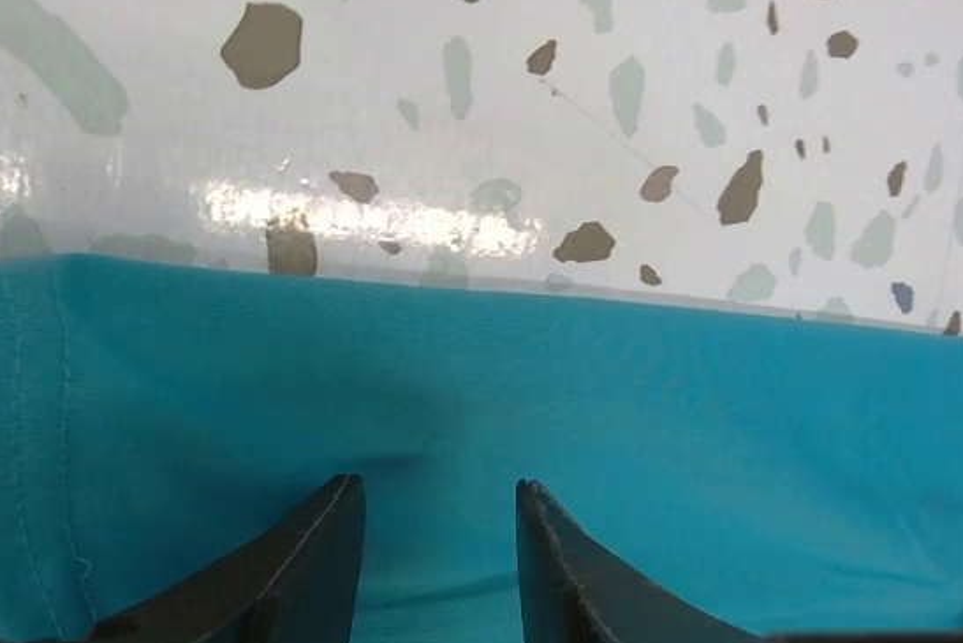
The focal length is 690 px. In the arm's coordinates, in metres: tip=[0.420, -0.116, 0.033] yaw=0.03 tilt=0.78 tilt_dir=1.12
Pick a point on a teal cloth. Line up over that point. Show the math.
Teal cloth: at (800, 474)
Where the gripper would land: (405, 466)
Error right in the picture ≈ 0.134 m
Error up in the picture ≈ -0.018 m
Picture right, in the arm's axes = (cos(yaw), sin(yaw)) = (cos(0.03), sin(0.03)) = (1.000, 0.030)
Picture up, in the arm's axes = (-sin(yaw), cos(yaw)) = (-0.030, 1.000)
Move = error right × picture right + error up × picture up = 0.134 × (1.000, 0.030) + (-0.018) × (-0.030, 1.000) = (0.135, -0.014) m
Target = tip + move = (0.420, -0.116) + (0.135, -0.014) = (0.555, -0.130) m
Length of the move = √(0.135² + (-0.014)²) = 0.136 m
Lined up before the move (within 0.02 m)? 0.136 ≥ 0.02, so no
